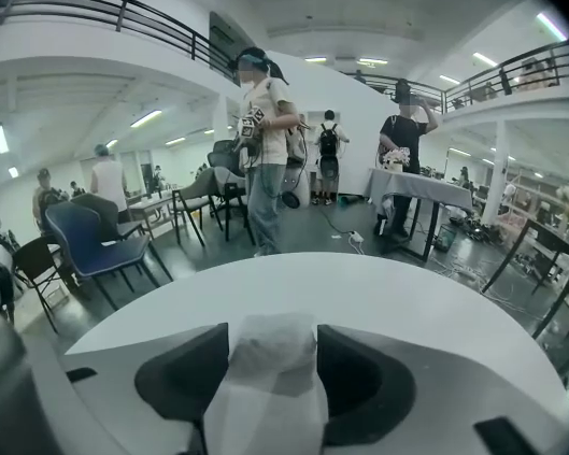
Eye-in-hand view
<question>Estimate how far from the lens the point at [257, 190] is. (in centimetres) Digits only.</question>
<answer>103.4</answer>
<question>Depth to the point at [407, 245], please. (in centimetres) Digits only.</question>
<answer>167.5</answer>
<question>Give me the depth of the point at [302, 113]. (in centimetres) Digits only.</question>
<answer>334.6</answer>
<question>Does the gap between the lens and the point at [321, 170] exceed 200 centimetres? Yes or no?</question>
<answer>yes</answer>
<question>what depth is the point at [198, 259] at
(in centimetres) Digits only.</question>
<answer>139.3</answer>
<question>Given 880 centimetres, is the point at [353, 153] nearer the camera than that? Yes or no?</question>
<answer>yes</answer>
